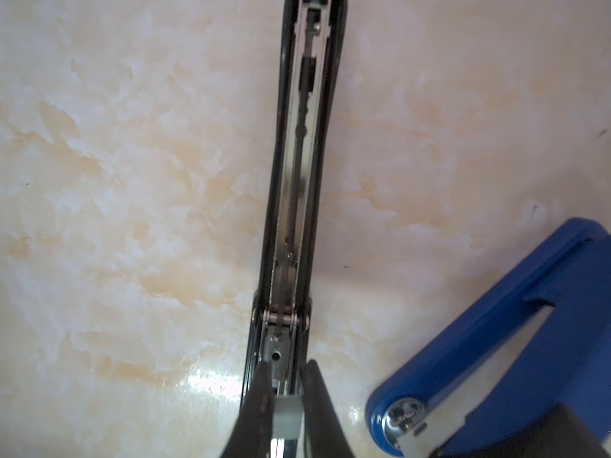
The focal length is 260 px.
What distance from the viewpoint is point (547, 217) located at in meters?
0.145

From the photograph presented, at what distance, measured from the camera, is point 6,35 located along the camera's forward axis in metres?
0.131

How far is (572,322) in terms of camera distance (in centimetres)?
11.1

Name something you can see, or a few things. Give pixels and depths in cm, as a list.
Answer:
- long black stapler [293, 178]: 11.5 cm
- short staple strip [287, 414]: 8.0 cm
- blue stapler [555, 337]: 11.1 cm

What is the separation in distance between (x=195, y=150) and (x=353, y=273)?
0.108 metres

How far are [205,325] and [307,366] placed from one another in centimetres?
8.0

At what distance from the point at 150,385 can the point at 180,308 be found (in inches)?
1.88

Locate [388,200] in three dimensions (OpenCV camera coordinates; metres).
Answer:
(0.044, -0.014, 0.142)

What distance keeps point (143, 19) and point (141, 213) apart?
0.325 feet

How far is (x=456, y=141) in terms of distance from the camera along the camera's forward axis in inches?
5.57

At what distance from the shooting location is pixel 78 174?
13.6 cm

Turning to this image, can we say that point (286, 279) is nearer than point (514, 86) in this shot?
Yes

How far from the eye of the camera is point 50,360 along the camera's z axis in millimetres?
142

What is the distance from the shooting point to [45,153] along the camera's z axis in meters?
0.135

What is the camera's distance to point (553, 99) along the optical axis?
14.2 cm

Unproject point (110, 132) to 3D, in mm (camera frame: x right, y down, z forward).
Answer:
(-110, -51, 135)
